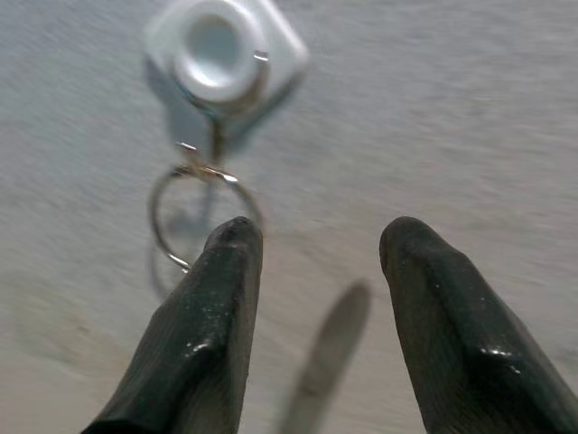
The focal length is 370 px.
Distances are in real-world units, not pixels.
- Determine the distance from the spot at pixel [27, 112] to the spot at pixel [144, 165].
- 5.3 cm
- In this picture, how far from the camera is the spot at pixel [108, 131]?
- 13.5 cm
- I'd like the distance from the camera to the spot at pixel [351, 389].
- 14.5 cm
- Depth to the spot at pixel [27, 112], please.
- 14.1 cm
- Camera distance of the spot at pixel [310, 344]?
- 14.3 cm
- What's the distance from my viewpoint to the spot at pixel [326, 195]?
- 12.2 cm
- For this image, determine the depth of the spot at pixel [144, 165].
- 13.5 cm
